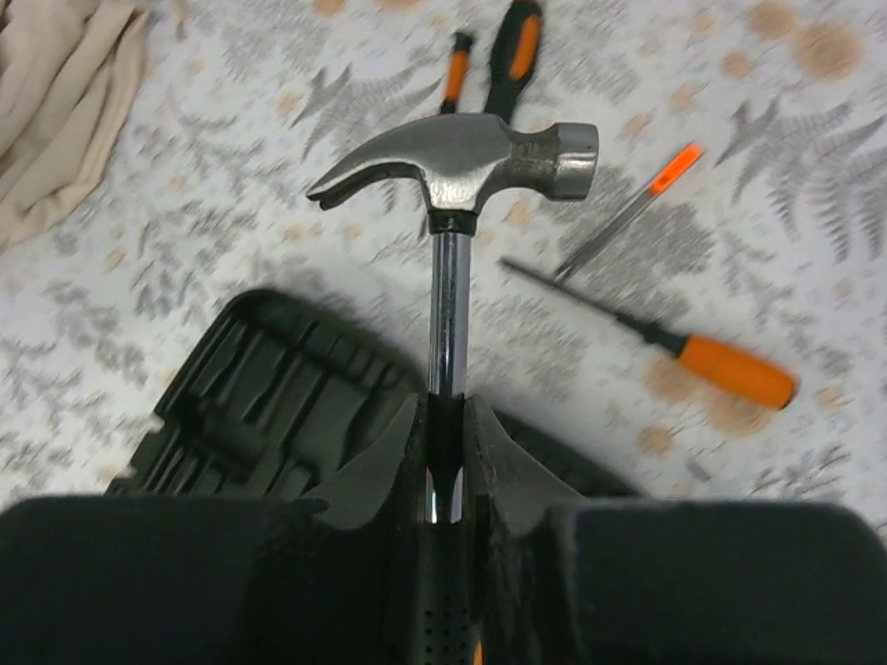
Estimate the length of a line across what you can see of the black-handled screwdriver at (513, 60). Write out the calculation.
True size ≈ 2.8 cm
Edges: (491, 56), (535, 65)
Size in pixels = √((535 − 491)² + (65 − 56)²) = 45 px
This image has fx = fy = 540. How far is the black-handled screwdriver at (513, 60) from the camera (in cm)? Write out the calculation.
Distance = focal length × true size / size in pixels = 540 × 2.8 / 45 = 33.6 cm
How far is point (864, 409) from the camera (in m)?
0.318
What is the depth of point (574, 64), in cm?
36.3
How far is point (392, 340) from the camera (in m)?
0.350
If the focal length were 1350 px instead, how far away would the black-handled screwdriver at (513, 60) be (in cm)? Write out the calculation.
Distance = focal length × true size / size in pixels = 1350 × 2.8 / 45 = 84.0 cm
